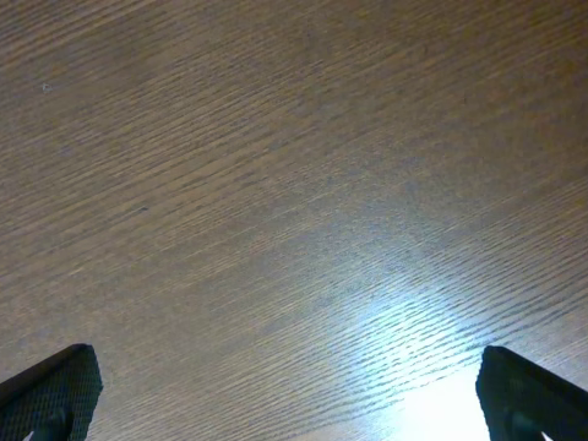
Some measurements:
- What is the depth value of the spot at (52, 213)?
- 20.6 centimeters
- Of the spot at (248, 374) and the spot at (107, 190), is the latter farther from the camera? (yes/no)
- no
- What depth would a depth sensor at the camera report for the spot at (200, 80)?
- 20.6 centimeters
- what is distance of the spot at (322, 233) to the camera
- 23.3 centimeters
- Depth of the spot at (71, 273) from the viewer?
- 21.3 centimeters
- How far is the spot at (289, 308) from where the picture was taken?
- 23.9 centimeters
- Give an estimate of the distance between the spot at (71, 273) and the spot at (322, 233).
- 14.1 centimeters
